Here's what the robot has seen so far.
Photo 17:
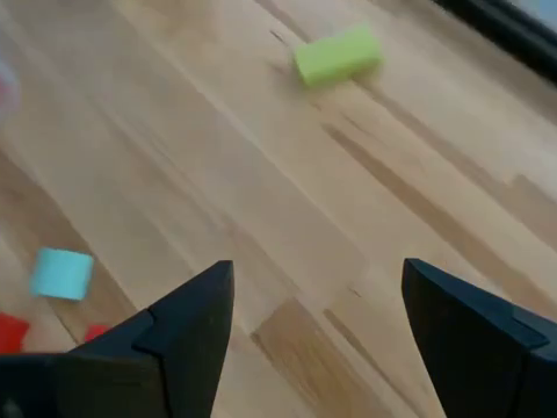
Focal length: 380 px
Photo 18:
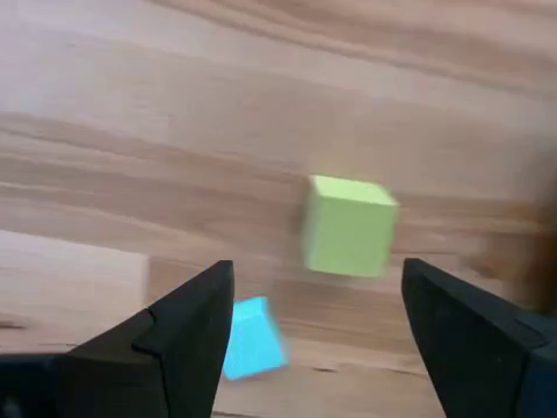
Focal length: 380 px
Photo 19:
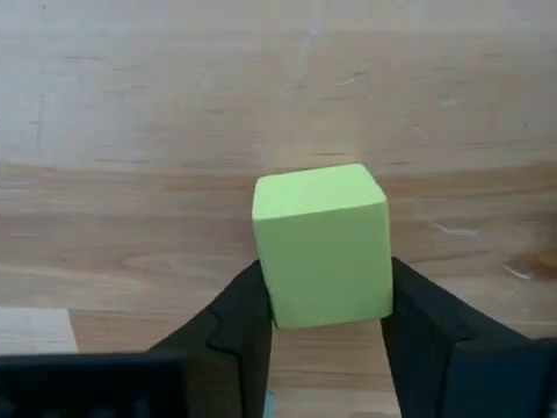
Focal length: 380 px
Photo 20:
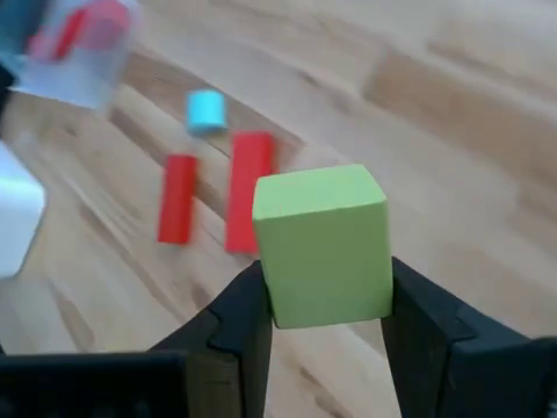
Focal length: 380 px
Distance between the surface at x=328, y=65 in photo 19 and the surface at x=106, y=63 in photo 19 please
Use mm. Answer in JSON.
{"result_mm": 58}
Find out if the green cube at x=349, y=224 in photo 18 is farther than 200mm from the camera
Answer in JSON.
{"result": false}
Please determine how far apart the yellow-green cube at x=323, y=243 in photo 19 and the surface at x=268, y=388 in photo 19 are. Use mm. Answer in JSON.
{"result_mm": 80}
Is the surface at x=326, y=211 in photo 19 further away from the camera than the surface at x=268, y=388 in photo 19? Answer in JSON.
{"result": false}
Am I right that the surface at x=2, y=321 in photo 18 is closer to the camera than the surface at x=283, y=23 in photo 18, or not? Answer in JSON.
{"result": false}
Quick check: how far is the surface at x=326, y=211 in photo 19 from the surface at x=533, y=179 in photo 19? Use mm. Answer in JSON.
{"result_mm": 63}
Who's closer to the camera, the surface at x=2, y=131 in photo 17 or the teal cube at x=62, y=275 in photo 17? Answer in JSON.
{"result": "teal cube at x=62, y=275 in photo 17"}
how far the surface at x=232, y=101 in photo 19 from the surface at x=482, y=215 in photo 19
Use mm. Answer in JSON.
{"result_mm": 77}
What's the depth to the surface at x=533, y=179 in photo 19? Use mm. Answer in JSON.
{"result_mm": 101}
